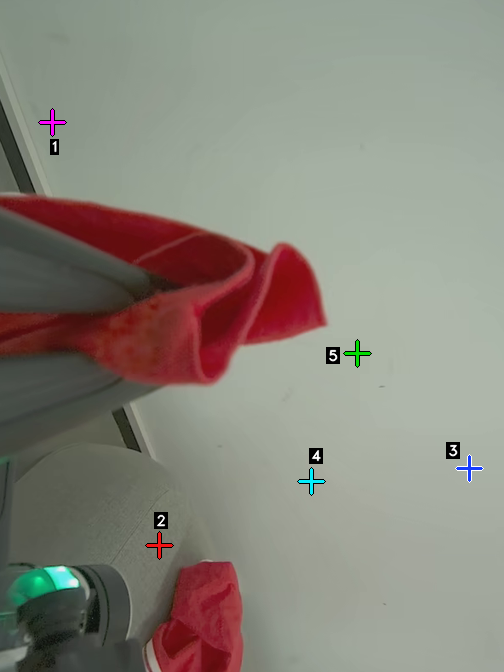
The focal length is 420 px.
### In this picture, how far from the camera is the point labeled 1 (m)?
about 0.658 meters

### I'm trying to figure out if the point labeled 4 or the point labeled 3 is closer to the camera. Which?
the point labeled 3

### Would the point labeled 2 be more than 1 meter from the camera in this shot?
no

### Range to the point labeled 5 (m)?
about 0.647 meters

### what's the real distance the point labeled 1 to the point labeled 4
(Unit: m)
about 0.775 meters

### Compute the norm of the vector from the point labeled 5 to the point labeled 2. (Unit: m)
about 0.396 meters

